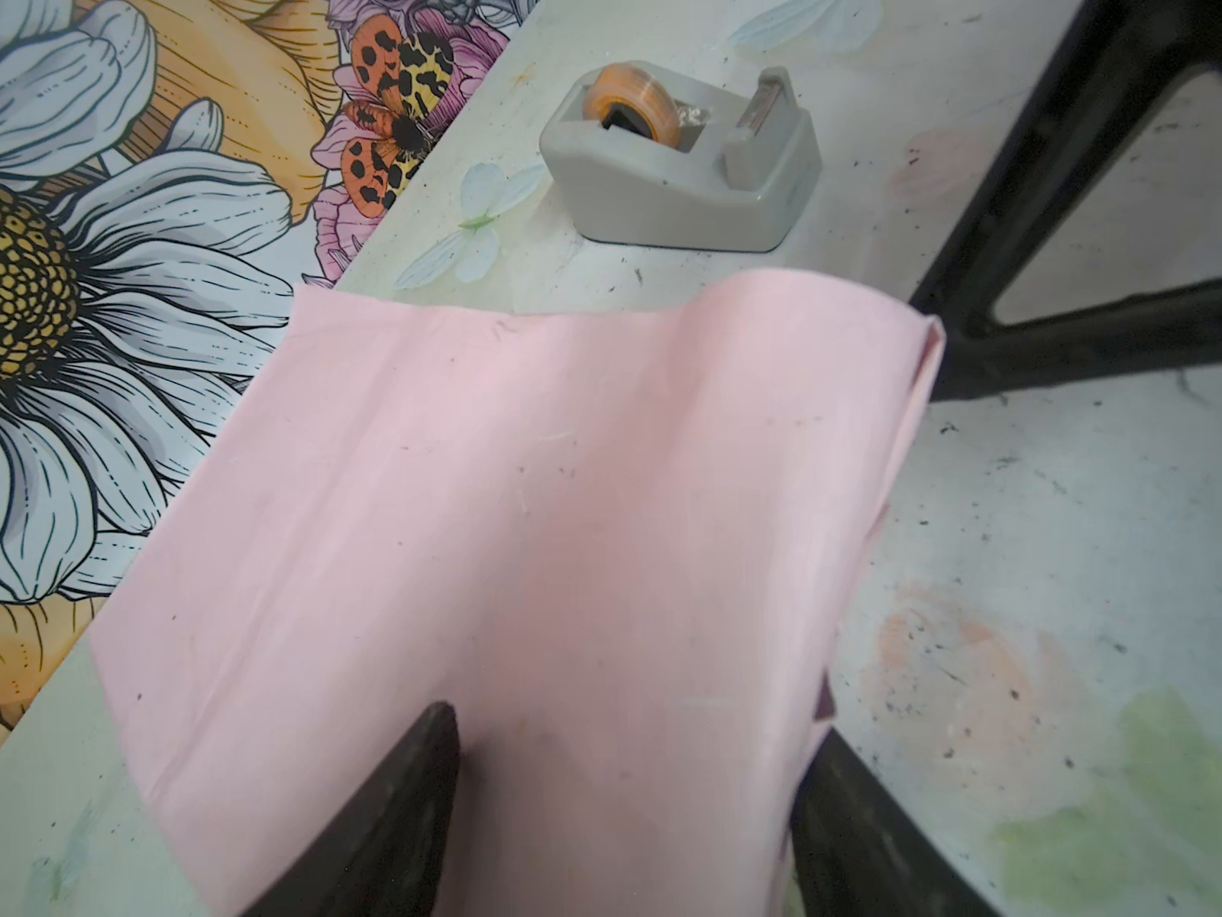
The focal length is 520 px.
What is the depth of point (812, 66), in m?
0.255
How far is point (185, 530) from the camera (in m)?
0.179
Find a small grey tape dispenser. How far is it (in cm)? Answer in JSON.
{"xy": [682, 159], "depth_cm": 21.1}
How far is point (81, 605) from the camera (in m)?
0.351
